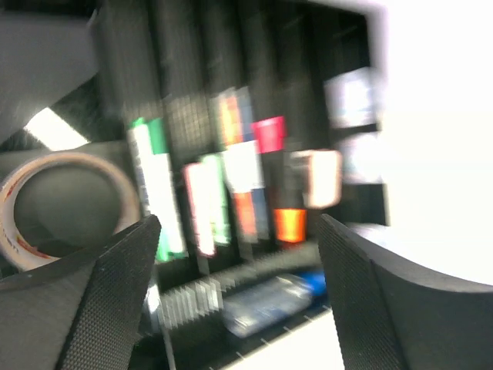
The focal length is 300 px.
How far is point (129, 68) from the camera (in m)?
0.255
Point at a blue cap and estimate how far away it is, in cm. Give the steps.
Pixel: (313, 279)
Edge pixels: (310, 272), (315, 295)
Apparent span = sqrt((315 - 310)^2 + (295 - 272)^2) = 24 px
Real span: about 2.5 cm
Distance = focal length * real span / apparent span = 300 * 2.5 / 24 = 31.2 cm
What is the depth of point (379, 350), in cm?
8.3
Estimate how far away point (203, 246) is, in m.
0.278
